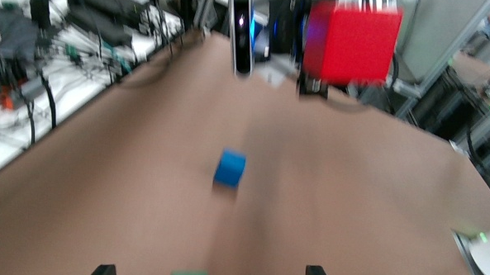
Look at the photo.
> What's the approach distance from the fingertips to the red block? No need to be exact.
About 77mm.
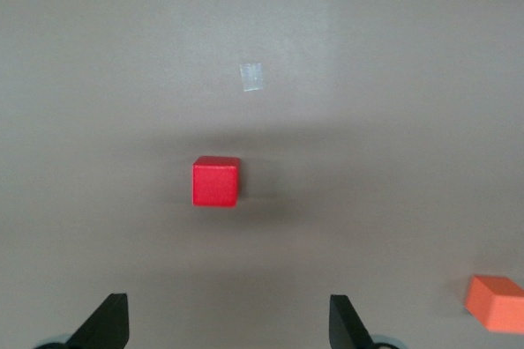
> What's the approach distance from the fingertips to the block at (497,300)? No need to be exact.
About 238mm.
